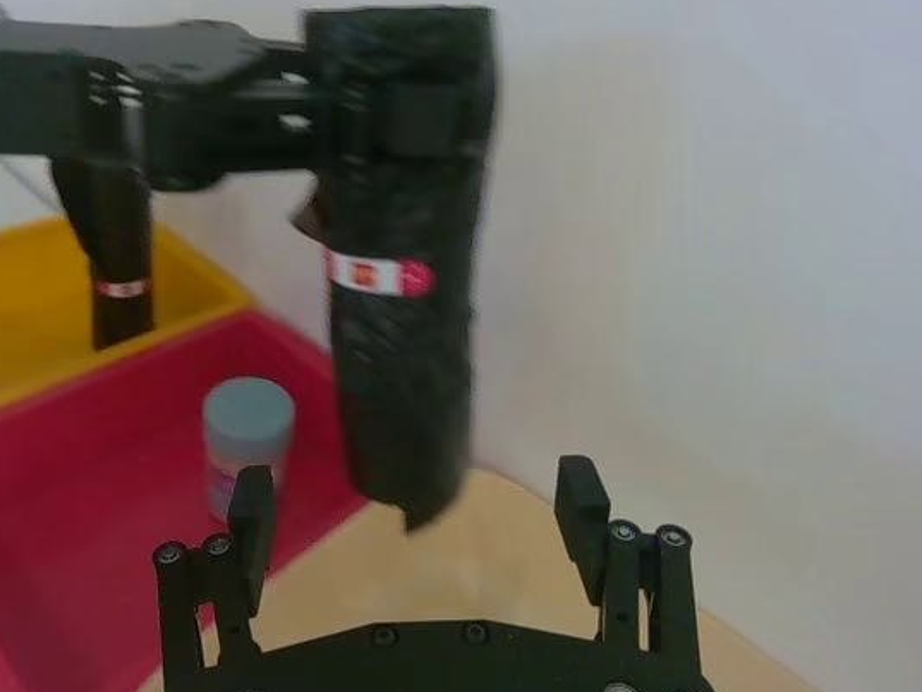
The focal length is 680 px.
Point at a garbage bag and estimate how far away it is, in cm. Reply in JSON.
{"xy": [404, 74], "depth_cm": 16.6}
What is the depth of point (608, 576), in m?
0.14
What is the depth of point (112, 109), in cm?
15.8
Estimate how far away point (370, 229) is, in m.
0.19
